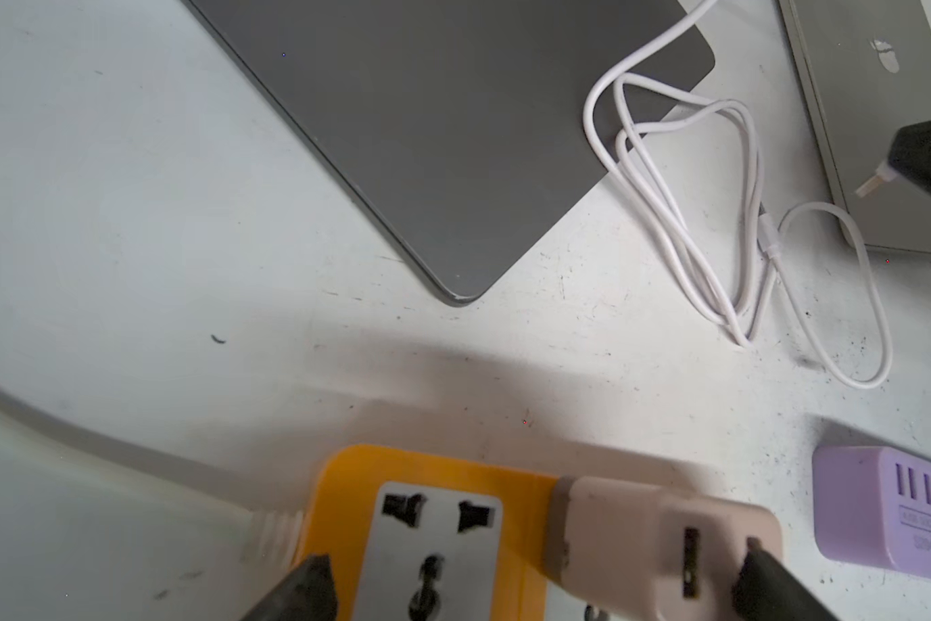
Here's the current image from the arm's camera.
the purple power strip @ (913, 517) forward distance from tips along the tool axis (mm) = 79
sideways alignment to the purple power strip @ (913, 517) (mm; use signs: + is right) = 170
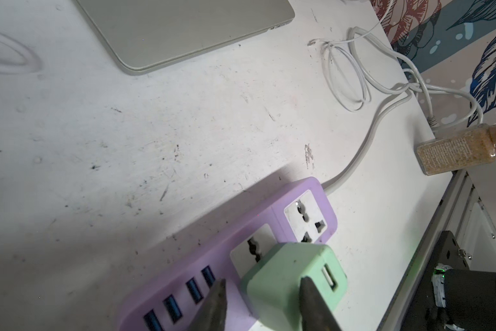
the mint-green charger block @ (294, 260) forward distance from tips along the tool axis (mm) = 19
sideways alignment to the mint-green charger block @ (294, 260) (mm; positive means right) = 19
